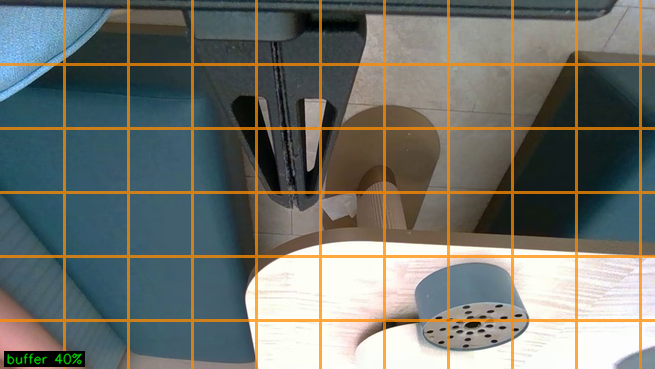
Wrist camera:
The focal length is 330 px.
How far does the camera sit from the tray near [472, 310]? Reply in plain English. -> Close to 35.5 cm.
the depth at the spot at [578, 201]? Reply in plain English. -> Estimated at 81.6 cm.
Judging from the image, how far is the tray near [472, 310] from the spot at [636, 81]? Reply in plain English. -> roughly 80.7 cm
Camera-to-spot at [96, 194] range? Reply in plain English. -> Roughly 71.7 cm.
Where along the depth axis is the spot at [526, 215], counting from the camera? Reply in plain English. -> It's roughly 104.0 cm from the lens.
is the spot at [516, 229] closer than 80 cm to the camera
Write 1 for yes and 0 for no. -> 0
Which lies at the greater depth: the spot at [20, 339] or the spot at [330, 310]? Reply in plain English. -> It would be the spot at [20, 339].
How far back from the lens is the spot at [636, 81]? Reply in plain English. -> The depth is 76.8 cm.
